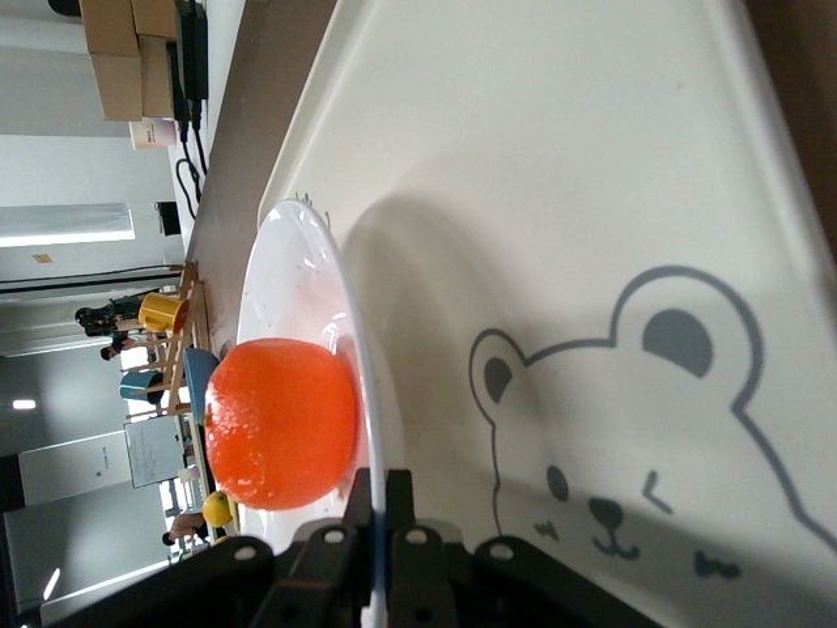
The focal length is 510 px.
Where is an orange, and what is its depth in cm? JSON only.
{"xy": [280, 395], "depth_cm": 19.3}
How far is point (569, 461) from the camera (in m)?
0.147
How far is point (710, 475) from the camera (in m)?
0.109
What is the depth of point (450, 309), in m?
0.193
